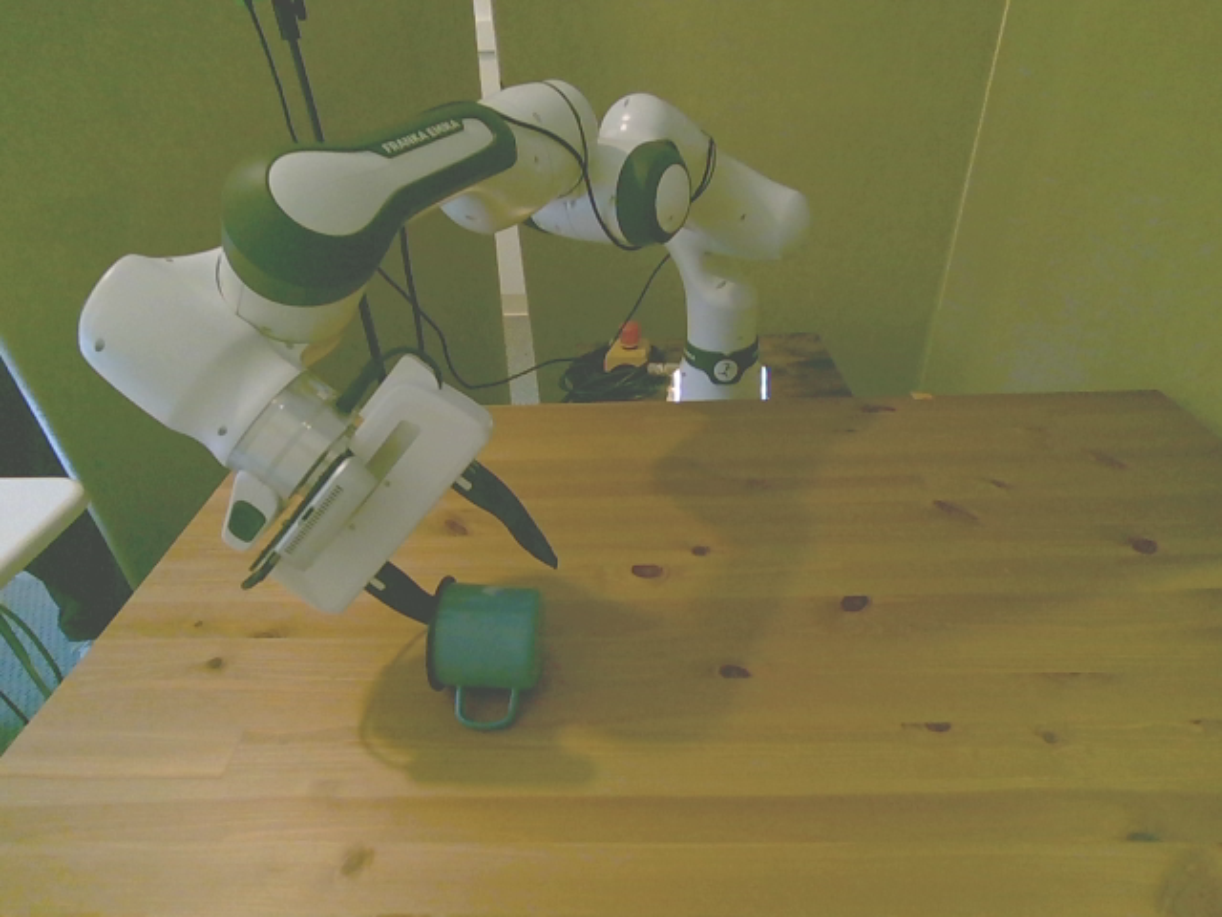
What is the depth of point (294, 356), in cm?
52.4
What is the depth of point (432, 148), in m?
0.537
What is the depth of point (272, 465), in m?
0.485
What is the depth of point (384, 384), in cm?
49.5
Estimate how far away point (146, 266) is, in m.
0.476
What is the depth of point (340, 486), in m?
0.521
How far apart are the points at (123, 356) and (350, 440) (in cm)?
14.2
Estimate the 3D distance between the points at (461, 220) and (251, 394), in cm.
27.2
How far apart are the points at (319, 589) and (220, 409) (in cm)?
15.2
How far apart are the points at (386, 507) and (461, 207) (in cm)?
27.7
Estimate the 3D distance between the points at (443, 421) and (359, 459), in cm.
6.6
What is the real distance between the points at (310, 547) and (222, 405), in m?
0.121
